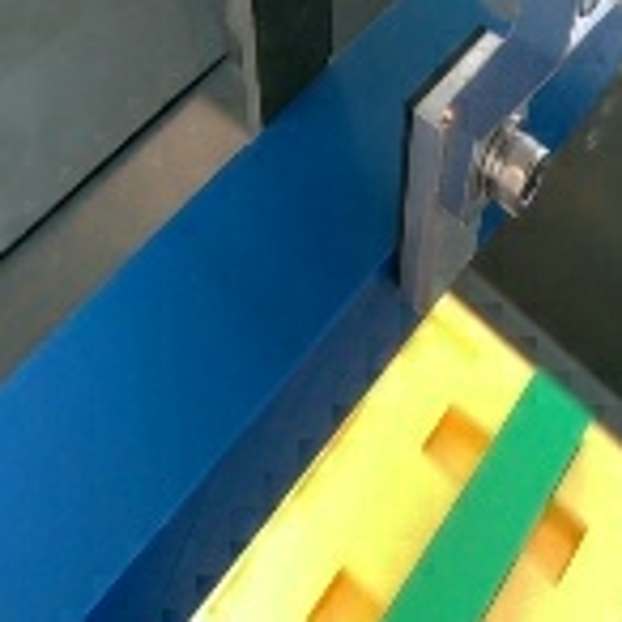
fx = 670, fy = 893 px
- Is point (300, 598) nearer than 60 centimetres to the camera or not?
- yep
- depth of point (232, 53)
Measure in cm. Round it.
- approx. 62 centimetres
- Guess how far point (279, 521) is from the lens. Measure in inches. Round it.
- approx. 15 inches
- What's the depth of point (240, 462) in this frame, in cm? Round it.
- approx. 12 centimetres
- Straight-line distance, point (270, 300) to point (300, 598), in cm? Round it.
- approx. 25 centimetres
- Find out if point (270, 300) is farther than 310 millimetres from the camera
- nope
